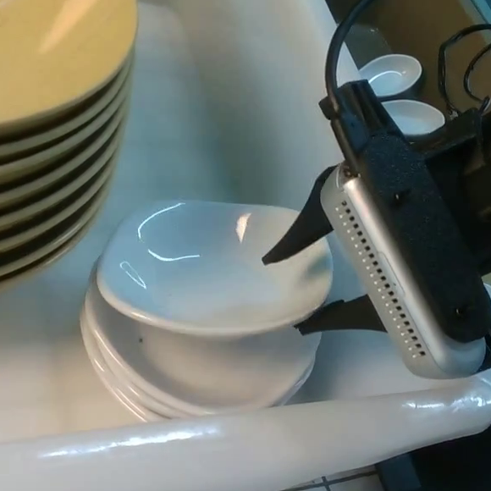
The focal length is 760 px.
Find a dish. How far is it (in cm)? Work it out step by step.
Position in the image: (184, 279)
Edge pixels: (98, 261), (332, 277)
Span in the image = √((332 − 98)² + (277 − 261)²) = 235 px
Real span ≈ 12.9 cm
Distance from the camera = focal length × real span / span in the image = 760 × 12.9 / 235 = 41.7 cm
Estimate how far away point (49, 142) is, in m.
0.331
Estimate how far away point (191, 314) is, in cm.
40.8
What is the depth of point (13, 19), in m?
0.412
